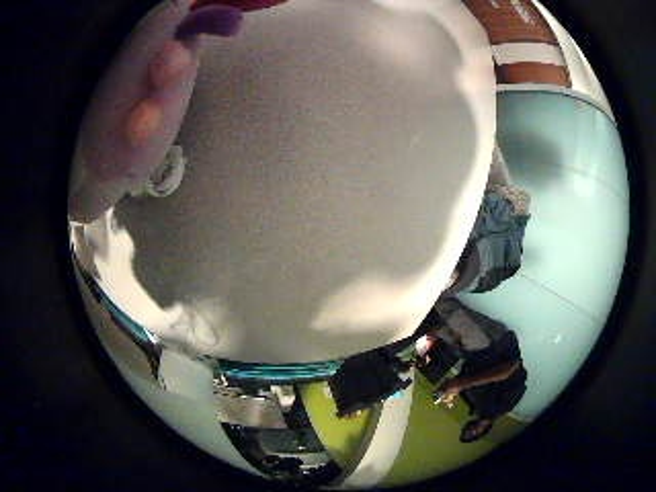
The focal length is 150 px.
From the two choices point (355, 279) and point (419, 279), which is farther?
point (419, 279)

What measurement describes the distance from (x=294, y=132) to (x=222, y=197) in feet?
0.170

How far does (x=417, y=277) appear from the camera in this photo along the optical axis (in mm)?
158

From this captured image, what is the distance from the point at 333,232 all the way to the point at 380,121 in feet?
0.261

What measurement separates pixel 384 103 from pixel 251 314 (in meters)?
0.179

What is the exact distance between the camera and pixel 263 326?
0.094 metres

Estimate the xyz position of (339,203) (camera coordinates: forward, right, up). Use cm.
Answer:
(9.5, -0.5, 0.3)

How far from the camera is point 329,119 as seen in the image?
80mm

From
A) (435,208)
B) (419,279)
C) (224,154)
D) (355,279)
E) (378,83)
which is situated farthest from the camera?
(419,279)

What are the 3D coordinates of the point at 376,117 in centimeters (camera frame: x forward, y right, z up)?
(9.1, 1.9, 5.9)

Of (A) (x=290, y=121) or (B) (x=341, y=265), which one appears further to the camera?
(B) (x=341, y=265)

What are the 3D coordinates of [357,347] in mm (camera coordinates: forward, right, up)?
(155, 14, -181)

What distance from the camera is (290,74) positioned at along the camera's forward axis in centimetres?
6.4

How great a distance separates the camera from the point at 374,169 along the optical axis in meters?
0.099

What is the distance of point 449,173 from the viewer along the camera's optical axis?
0.137m

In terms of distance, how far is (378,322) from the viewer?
0.153 m

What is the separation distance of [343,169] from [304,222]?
0.129 feet

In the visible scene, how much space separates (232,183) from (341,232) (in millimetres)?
71

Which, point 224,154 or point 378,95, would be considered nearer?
point 224,154

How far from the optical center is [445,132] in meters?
0.121

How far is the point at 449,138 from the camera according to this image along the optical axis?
12.6cm

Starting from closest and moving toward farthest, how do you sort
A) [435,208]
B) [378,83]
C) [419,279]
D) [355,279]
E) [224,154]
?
[224,154], [378,83], [355,279], [435,208], [419,279]

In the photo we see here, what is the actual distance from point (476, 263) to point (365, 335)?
35.69 inches
